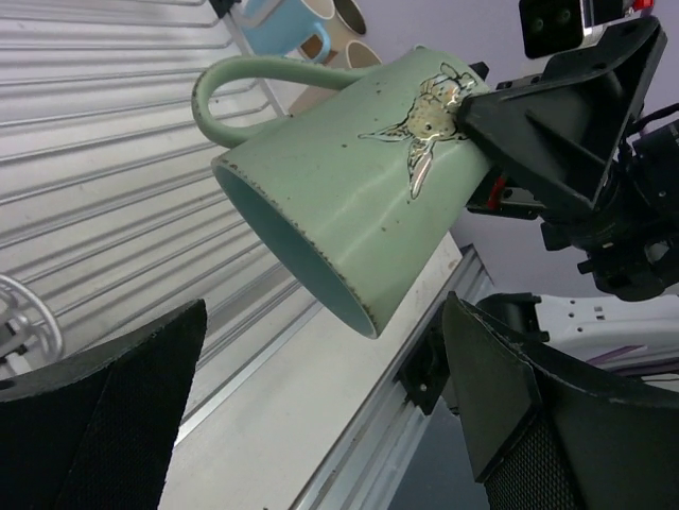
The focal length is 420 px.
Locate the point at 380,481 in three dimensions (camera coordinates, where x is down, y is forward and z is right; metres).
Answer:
(0.236, 0.434, 0.036)

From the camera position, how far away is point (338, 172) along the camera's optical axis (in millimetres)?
151

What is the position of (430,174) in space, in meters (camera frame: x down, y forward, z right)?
(-0.033, 0.165, 0.033)

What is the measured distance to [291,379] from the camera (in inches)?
15.70

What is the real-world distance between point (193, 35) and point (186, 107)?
10.3 centimetres

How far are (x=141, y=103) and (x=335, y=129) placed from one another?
0.293m

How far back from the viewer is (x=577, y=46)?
9.96 inches

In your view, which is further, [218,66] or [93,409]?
[218,66]

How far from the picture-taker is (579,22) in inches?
9.72

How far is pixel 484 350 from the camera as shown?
0.381 ft

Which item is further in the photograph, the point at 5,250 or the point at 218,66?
the point at 5,250

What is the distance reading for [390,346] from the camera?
53.3 cm

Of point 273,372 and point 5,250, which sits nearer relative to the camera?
point 5,250

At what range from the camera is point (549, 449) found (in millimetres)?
83

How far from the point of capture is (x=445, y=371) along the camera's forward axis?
0.569 meters

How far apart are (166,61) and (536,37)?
13.42 inches

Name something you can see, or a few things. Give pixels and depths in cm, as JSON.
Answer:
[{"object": "mug", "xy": [361, 191], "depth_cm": 15.1}]

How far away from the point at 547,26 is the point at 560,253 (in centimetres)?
57.7
